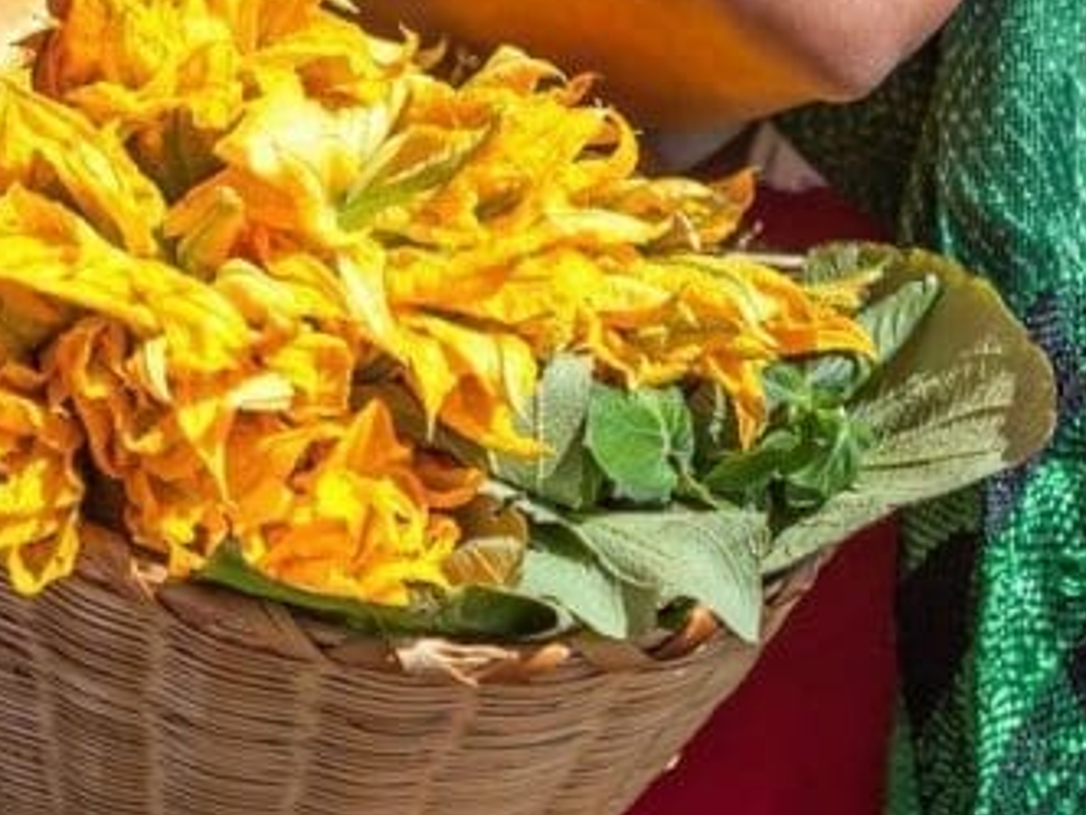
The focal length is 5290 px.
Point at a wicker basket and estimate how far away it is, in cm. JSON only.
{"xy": [139, 662], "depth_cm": 182.8}
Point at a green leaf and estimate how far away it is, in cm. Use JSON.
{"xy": [397, 616], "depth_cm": 180.7}
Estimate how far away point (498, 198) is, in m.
1.82
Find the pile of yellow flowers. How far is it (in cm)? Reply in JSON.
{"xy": [269, 279], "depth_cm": 178.3}
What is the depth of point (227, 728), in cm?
184.5
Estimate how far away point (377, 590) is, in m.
1.76
